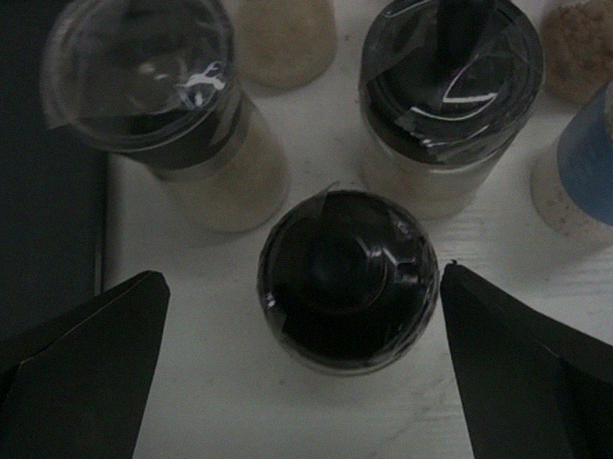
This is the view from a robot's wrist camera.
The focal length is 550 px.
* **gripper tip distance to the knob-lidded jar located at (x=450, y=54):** 0.086 m.
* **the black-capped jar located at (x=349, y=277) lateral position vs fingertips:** Right: 0.013 m.
